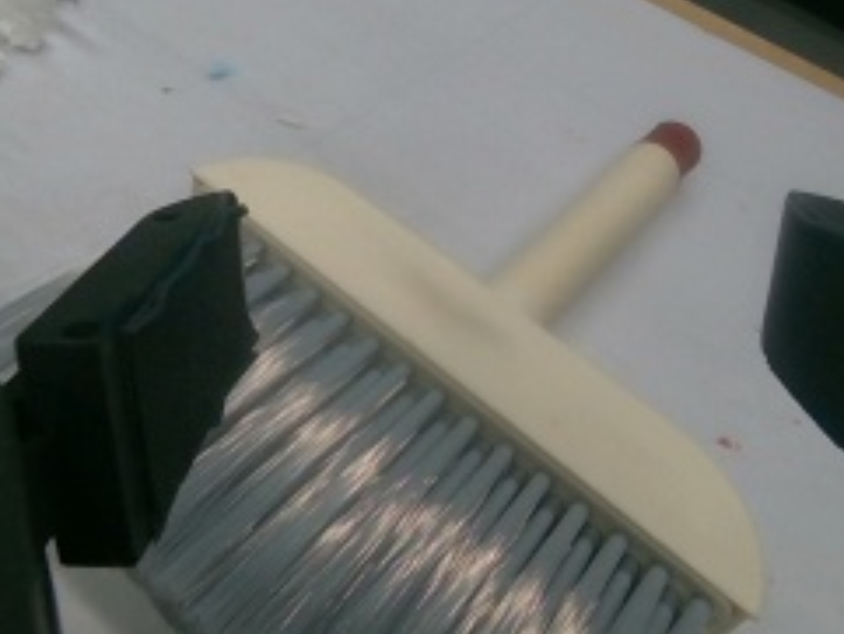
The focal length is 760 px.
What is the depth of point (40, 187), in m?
0.203
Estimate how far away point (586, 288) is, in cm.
23.9
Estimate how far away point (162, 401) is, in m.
0.073
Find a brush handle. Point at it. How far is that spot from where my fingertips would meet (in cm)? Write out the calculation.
Where the fingertips would meet: at (507, 261), depth: about 11.2 cm
Brush handle: at (555, 267), depth: about 23.4 cm
Ahead = object depth - fingertip depth = 23.4 - 11.2 = 12.2 cm
Right of the fingertips: about 2.4 cm
Down from the fingertips: about 0.9 cm
Distance = sqrt(ahead^2 + right^2 + down^2) = sqrt(12.2^2 + 2.4^2 + 0.9^2) = 12.5 cm
